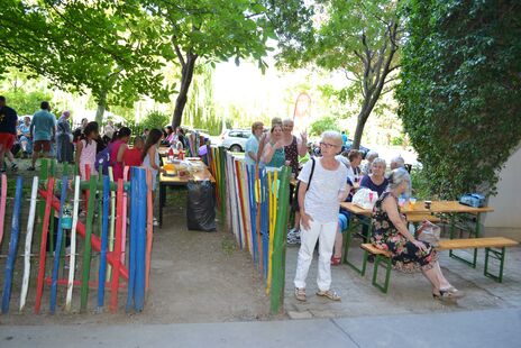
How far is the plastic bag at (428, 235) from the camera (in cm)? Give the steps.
Opposite edges: (418, 227), (440, 238)
True size ≈ 28.6 cm
Size in pixels = sqrt((440 - 418)^2 + (238 - 227)^2) = 25 px
Focal length ≈ 480 px
Depth = focal length * true size / size in pixels = 480 * 28.6 / 25 = 549.1 cm
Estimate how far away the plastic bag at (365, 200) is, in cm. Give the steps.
Opposite edges: (354, 193), (375, 203)
True size ≈ 30.2 cm
Size in pixels = sqrt((375 - 354)^2 + (203 - 193)^2) = 23 px
Depth = focal length * true size / size in pixels = 480 * 30.2 / 23 = 630.3 cm
